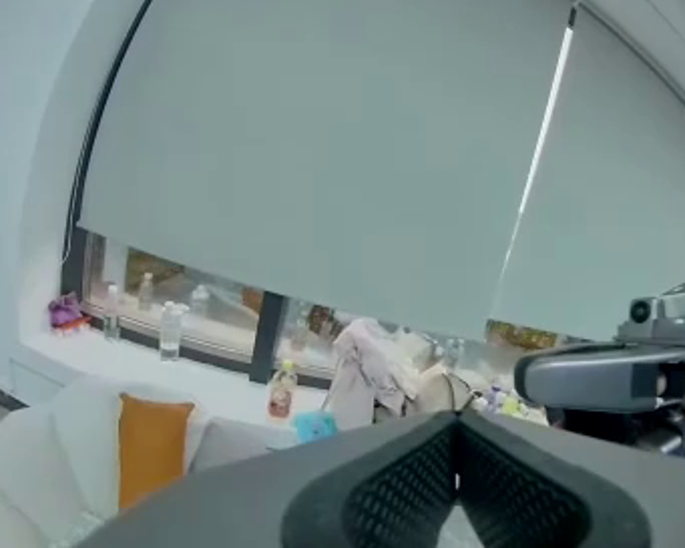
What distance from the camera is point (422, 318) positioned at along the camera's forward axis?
117.1cm

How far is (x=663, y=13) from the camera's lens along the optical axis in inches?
25.82

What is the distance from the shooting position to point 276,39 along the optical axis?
1049mm

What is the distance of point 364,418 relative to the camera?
108.3 cm

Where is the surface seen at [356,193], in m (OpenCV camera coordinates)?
(0.043, -0.293, 1.115)

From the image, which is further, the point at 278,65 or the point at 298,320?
the point at 298,320

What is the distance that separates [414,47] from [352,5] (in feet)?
1.02

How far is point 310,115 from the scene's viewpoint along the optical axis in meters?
1.09

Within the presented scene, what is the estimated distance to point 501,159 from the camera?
1051mm

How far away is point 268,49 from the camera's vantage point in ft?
3.47

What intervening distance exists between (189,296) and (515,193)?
61.09 inches

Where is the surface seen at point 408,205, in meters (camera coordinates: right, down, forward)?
(0.238, -0.258, 1.109)

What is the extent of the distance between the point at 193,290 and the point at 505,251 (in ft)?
4.71

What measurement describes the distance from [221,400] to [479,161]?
133.5 centimetres

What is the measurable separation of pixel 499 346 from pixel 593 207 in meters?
0.86

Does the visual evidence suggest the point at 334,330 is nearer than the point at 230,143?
No

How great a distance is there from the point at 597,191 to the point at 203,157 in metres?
1.72

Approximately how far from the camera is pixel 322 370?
1410mm

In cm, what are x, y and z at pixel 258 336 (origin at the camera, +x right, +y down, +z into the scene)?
(-34.4, 24.6, 127.7)

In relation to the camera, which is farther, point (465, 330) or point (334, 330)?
point (334, 330)

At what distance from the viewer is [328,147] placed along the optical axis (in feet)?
3.60
